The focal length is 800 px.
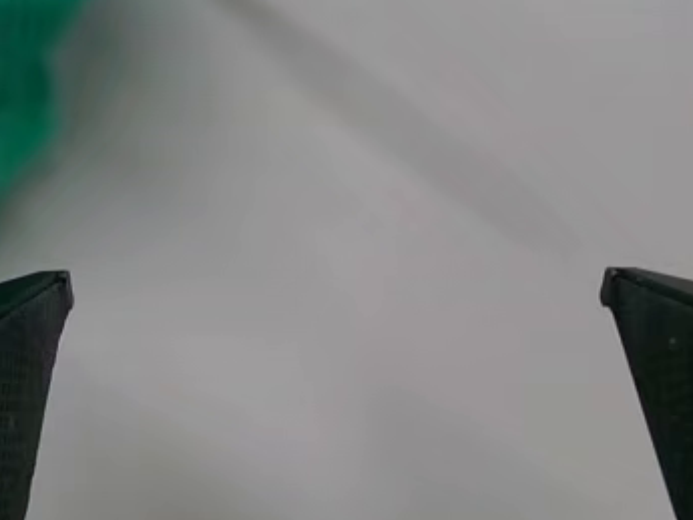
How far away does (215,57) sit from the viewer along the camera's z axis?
0.634 ft

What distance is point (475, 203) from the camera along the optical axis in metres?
0.205

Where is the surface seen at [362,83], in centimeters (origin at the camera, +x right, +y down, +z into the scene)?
(0.4, -4.6, 20.7)

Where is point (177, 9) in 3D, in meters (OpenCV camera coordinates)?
(-0.042, -0.063, 0.194)

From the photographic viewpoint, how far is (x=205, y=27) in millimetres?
195

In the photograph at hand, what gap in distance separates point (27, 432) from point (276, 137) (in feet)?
0.389

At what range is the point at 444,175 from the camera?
205 mm

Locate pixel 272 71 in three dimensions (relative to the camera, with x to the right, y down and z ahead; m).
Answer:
(-0.019, -0.048, 0.198)

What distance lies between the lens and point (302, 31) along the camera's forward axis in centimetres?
20.6

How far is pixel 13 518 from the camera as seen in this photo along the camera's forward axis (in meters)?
0.079

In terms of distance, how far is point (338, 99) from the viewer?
0.665 feet

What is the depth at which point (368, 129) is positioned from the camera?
7.97 inches

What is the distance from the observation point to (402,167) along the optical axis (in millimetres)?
201
